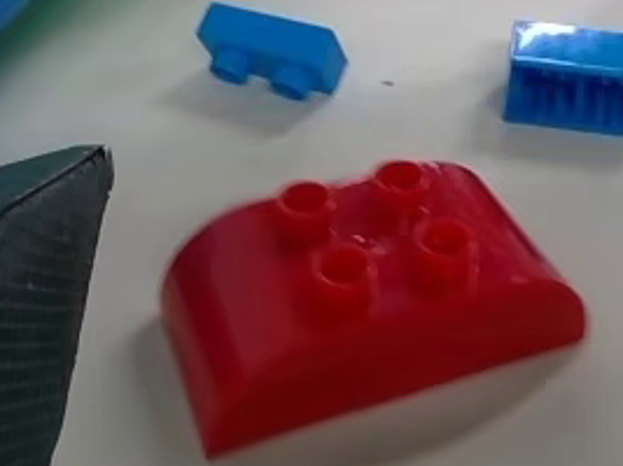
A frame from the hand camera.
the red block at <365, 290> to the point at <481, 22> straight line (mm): 126
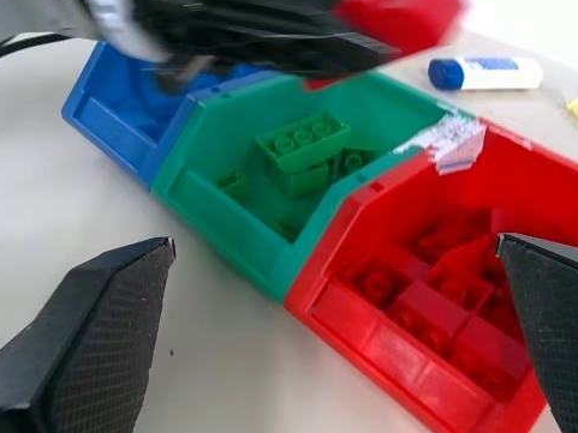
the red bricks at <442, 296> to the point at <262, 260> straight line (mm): 92
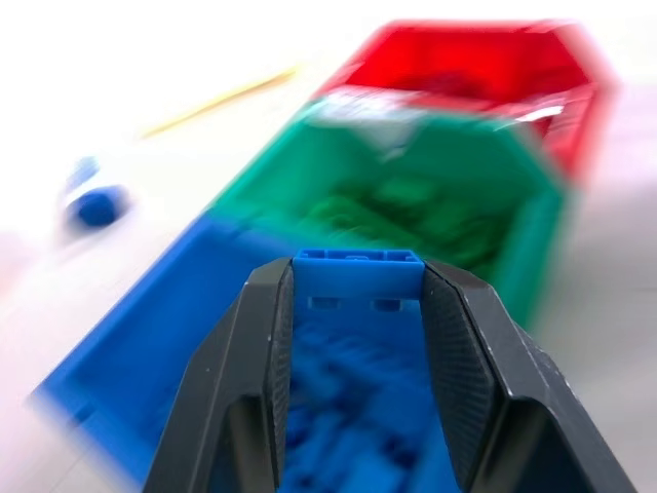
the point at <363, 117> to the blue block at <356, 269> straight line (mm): 183
